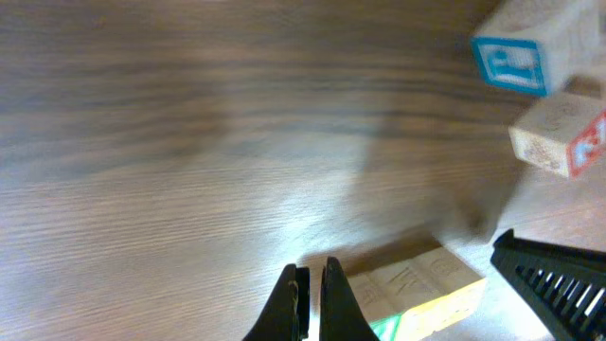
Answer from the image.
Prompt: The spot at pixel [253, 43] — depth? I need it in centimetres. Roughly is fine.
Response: Maybe 10 centimetres.

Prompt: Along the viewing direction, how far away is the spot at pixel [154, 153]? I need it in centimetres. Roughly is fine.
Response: I'd estimate 10 centimetres.

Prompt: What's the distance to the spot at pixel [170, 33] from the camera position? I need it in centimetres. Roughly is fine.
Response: Estimated at 9 centimetres.

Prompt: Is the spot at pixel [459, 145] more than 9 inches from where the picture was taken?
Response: no

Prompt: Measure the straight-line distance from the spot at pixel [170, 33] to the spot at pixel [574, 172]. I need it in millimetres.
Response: Just about 203 millimetres.

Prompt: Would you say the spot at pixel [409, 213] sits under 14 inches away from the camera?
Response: yes

